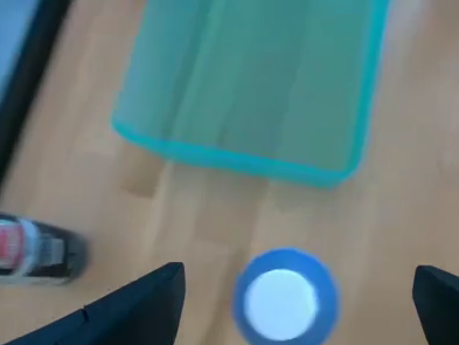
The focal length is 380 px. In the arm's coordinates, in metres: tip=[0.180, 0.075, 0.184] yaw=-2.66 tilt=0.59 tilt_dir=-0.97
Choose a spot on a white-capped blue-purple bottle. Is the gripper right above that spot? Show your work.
White-capped blue-purple bottle: pixel (284, 301)
Going straight down, the gripper lands at: (297, 286)
Gap right in the image ≈ -0.005 m
Gap up in the image ≈ -0.006 m
Image right, in the arm's axes = (cos(yaw), sin(yaw)) = (cos(-2.66), sin(-2.66)) = (-0.886, -0.463)
Image up, in the arm's axes = (-sin(yaw), cos(yaw)) = (0.463, -0.886)
Move = gap right · image right + gap up · image up = -0.005 · (-0.886, -0.463) + (-0.006) · (0.463, -0.886) = (0.002, 0.008) m
Goal = tip + move = (0.180, 0.075) + (0.002, 0.008) = (0.182, 0.083) m
Length of the move = √(0.002² + 0.008²) = 0.008 m
Lined up (within 0.02 m)? 0.008 < 0.02, so yes
